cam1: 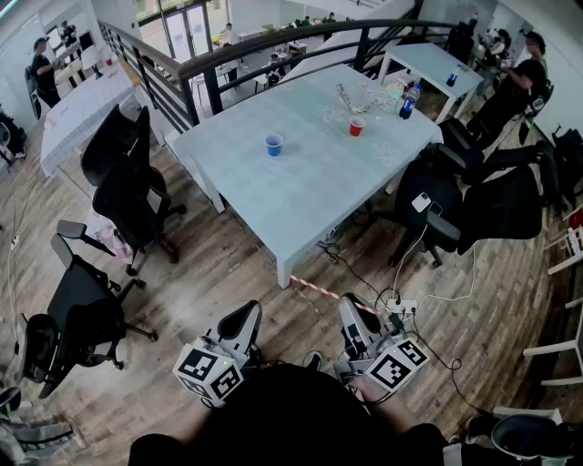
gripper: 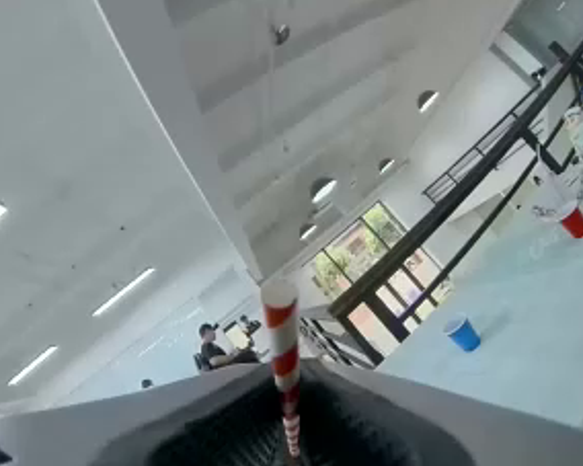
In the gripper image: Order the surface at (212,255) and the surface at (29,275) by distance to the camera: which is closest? The surface at (29,275)
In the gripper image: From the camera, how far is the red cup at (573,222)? About 0.7 m
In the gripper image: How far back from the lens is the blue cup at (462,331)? About 0.7 m
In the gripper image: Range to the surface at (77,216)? About 3.7 m
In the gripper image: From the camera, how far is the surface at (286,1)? About 3.0 m
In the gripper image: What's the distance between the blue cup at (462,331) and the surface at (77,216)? About 4.4 m
